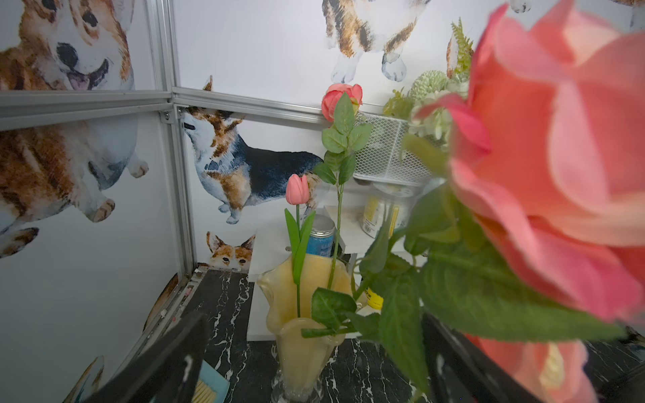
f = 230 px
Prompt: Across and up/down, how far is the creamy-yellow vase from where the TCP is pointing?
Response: It needs 1.5 cm left and 21.0 cm down.

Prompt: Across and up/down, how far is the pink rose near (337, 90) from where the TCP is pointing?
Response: It needs 3.7 cm right and 6.6 cm up.

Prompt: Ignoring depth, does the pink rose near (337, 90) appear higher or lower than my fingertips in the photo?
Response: In the photo, the pink rose near (337, 90) appears higher than the fingertips.

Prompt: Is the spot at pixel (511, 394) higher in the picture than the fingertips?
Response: No.

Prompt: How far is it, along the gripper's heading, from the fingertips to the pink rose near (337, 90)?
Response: I'd say 35.9 cm.

